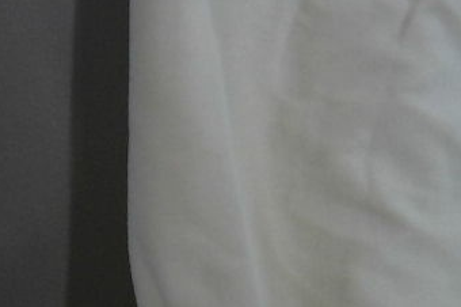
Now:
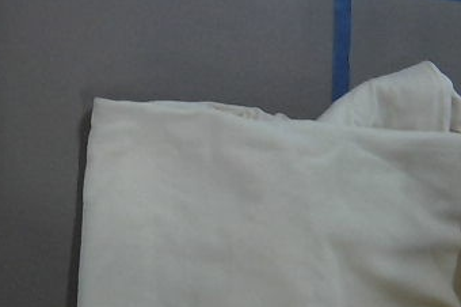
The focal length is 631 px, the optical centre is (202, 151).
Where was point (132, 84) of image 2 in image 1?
out of view
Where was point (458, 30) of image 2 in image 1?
out of view
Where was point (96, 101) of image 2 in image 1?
out of view
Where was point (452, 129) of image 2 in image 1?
out of view
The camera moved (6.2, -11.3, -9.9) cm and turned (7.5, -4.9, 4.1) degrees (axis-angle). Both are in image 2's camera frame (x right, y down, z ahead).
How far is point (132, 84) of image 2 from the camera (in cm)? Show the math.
In image 1: out of view, so can't triangulate
Estimated depth ≈ 29.3 cm
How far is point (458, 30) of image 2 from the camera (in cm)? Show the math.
In image 1: out of view, so can't triangulate
Estimated depth ≈ 34.9 cm
